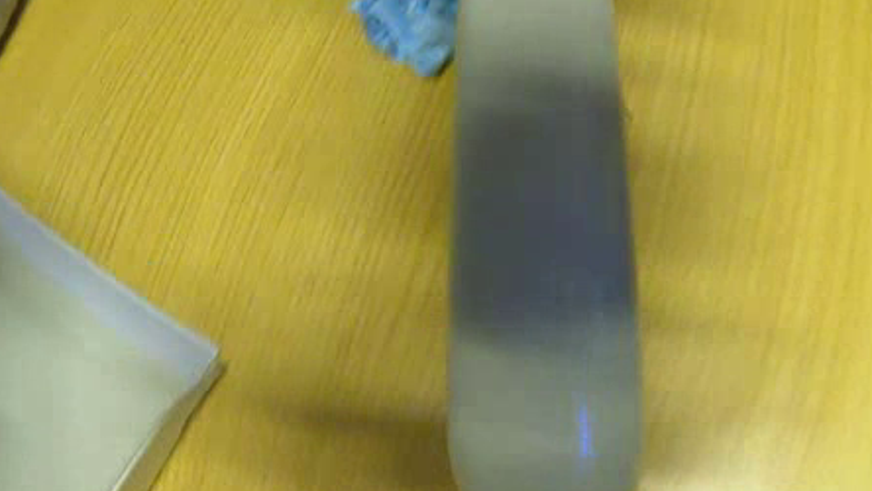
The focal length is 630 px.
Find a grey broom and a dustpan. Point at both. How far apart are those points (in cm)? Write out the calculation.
Grey broom: pixel (541, 230), depth ≈ 10.5 cm
Dustpan: pixel (4, 387), depth ≈ 17.8 cm
Gap in the image plane ≈ 21.8 cm
Depth gap = 17.8 - 10.5 = 7.3 cm
Total distance = √(gap in the image plane² + depth gap²) = √(21.8² + 7.3²) = 23.0 cm
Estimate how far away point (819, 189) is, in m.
0.185
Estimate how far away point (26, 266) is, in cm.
18.6
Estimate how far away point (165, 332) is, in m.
0.184
